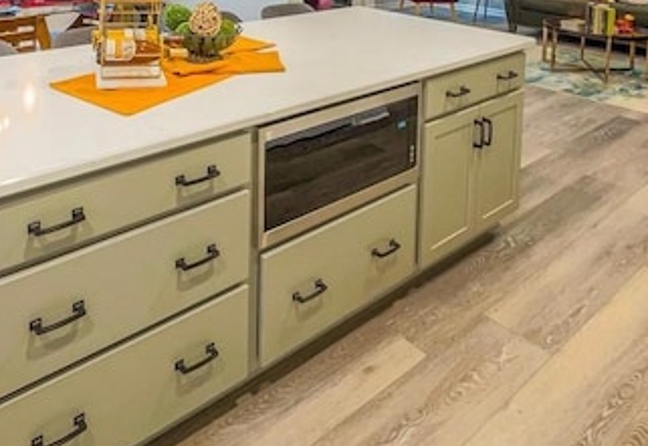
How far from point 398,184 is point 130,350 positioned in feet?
3.79

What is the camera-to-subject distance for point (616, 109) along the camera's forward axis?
5802 millimetres

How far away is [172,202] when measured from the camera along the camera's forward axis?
174 centimetres

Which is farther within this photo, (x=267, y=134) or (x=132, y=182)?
(x=267, y=134)

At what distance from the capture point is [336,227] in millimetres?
2302

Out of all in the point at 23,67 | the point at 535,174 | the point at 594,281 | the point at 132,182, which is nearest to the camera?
the point at 132,182

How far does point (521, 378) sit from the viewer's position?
2475mm

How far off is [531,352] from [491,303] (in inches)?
12.5

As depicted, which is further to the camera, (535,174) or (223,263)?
(535,174)

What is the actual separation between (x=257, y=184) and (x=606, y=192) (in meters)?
2.69

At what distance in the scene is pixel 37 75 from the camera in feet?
7.11

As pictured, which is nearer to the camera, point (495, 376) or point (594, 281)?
point (495, 376)

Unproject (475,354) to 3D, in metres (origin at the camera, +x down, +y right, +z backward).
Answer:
(0.42, 0.48, -2.58)

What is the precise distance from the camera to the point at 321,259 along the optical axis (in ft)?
7.46

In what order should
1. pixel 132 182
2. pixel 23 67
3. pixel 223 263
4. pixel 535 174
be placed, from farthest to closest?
pixel 535 174 → pixel 23 67 → pixel 223 263 → pixel 132 182

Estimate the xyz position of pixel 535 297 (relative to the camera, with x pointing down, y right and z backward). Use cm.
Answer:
(27, 78, -298)

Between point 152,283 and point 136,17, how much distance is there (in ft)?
3.94

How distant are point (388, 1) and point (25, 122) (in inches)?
378

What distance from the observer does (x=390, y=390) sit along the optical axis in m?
2.36

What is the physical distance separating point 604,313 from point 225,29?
1718mm

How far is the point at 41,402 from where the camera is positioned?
5.17 feet

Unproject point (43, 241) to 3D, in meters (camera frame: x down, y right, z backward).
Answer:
(0.04, -0.57, -1.48)

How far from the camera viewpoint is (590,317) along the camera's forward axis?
9.43ft
